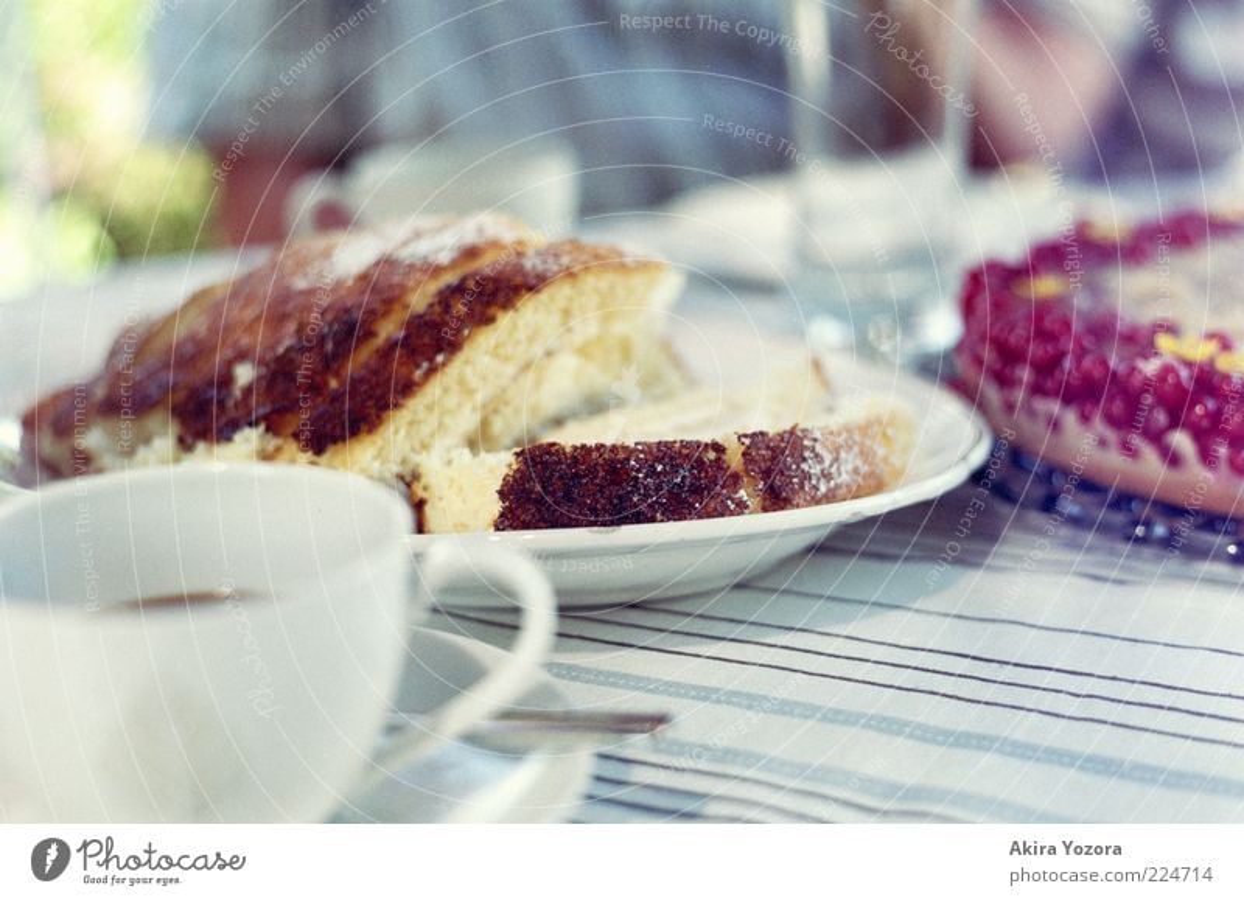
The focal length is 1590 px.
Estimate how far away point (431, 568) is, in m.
0.45
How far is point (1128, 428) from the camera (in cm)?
50.9
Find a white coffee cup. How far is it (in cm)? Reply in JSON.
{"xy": [442, 185], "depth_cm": 61.0}
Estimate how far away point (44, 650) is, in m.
0.38
